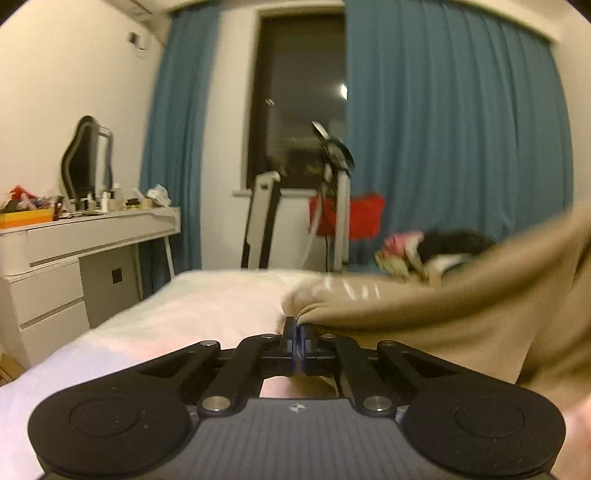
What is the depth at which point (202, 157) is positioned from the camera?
174.9 cm

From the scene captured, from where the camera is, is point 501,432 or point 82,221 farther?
point 82,221

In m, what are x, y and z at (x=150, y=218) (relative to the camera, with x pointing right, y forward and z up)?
(-0.827, 1.383, 0.209)

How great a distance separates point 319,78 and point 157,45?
4.468 feet

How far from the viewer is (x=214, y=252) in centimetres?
186.3

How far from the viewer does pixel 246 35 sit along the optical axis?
1532 millimetres

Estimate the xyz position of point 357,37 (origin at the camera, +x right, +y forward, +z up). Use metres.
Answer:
(0.382, 1.294, 1.373)

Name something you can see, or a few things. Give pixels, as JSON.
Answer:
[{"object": "tan knit garment", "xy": [462, 314]}, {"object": "white fluffy bed cover", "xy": [207, 306]}]

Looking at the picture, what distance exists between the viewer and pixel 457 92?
4.152 ft

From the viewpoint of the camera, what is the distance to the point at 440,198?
1.45 m

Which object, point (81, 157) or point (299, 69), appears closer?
point (81, 157)

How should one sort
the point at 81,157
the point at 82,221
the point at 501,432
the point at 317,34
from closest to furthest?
the point at 501,432 → the point at 82,221 → the point at 81,157 → the point at 317,34

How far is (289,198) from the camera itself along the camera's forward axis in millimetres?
1691

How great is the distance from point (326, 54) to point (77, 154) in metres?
1.74

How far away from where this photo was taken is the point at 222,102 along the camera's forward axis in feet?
5.46

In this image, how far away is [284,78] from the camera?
1.68m

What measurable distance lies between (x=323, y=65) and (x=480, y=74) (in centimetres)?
109.4

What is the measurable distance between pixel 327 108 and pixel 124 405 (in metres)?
1.92
